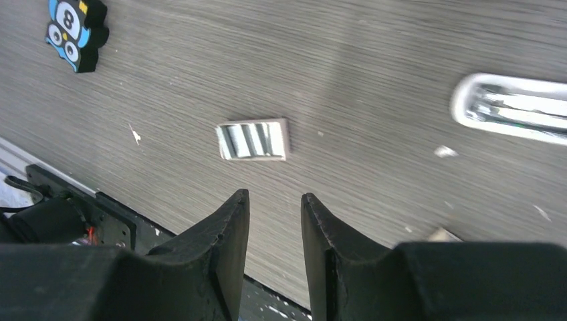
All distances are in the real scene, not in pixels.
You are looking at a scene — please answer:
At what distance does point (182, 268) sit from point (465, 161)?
0.19 meters

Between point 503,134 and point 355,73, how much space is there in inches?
3.71

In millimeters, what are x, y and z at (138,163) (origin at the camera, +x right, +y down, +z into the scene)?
(-153, -1, 311)

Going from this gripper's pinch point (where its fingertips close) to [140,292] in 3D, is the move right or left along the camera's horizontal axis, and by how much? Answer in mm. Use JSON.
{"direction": "left", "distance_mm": 16}

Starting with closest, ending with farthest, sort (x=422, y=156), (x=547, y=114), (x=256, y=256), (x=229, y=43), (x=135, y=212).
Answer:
(x=547, y=114) < (x=422, y=156) < (x=229, y=43) < (x=256, y=256) < (x=135, y=212)

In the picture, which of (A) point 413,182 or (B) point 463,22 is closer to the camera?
(B) point 463,22

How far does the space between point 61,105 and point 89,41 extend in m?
0.12

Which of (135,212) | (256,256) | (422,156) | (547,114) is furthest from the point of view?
(135,212)

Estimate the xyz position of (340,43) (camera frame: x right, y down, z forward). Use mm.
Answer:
(39, -78, 187)

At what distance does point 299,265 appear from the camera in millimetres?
265

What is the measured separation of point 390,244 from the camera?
0.724ft

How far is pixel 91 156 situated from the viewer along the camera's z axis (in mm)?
342

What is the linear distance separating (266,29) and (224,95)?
0.06 metres

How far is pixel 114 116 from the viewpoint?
0.30m

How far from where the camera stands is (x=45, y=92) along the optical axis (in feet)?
1.10

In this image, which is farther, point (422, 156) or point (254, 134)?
point (254, 134)

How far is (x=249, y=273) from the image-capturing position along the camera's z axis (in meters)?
0.30

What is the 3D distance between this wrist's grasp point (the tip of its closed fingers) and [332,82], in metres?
0.10

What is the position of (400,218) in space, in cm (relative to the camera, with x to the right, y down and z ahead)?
(8.8, 4.0, 21.0)

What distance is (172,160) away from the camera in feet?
0.94

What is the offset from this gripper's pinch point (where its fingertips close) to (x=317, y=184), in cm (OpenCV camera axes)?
(3.3, -0.2, 8.0)

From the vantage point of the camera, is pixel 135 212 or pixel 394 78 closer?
pixel 394 78

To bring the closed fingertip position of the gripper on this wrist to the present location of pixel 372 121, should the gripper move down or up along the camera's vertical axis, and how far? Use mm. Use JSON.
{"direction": "up", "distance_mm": 47}

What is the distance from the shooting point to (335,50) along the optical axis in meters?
0.19

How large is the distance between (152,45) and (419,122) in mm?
224

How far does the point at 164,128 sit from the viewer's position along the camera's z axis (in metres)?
0.28

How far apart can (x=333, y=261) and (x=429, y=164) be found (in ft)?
0.52
